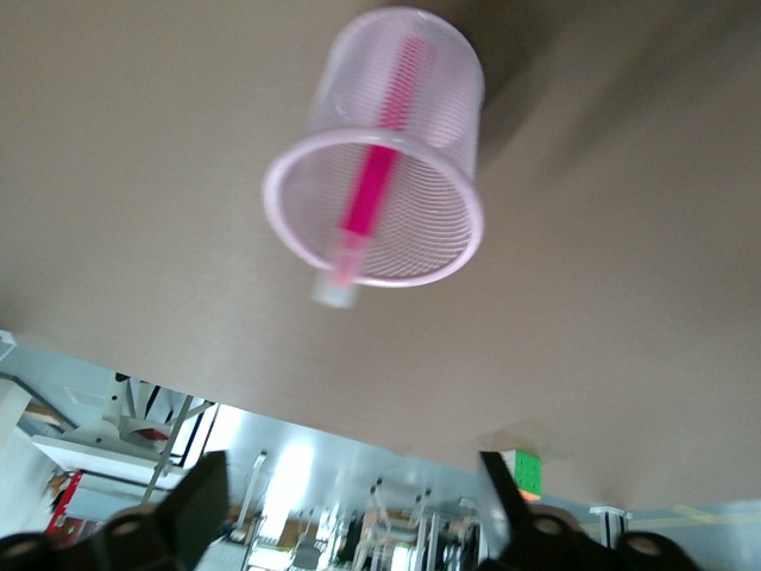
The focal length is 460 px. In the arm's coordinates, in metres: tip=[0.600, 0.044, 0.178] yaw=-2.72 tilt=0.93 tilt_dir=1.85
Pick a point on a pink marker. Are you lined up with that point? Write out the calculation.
Pink marker: at (371, 201)
Spot straight below the gripper: (404, 217)
Error right in the image: about -0.013 m
Error up in the image: about 0.021 m
Image right, in the arm's axes = (cos(yaw), sin(yaw)) = (cos(-2.72), sin(-2.72)) = (-0.912, -0.409)
Image up, in the arm's axes = (-sin(yaw), cos(yaw)) = (0.409, -0.912)
Move = error right * image right + error up * image up = -0.013 * (-0.912, -0.409) + 0.021 * (0.409, -0.912) = (0.020, -0.014) m
Target = tip + move = (0.600, 0.044) + (0.020, -0.014) = (0.620, 0.030) m
Distance to move = sqrt(0.020^2 + (-0.014)^2) = 0.024 m
Lined up (within 0.02 m)? 0.024 >= 0.02, so no
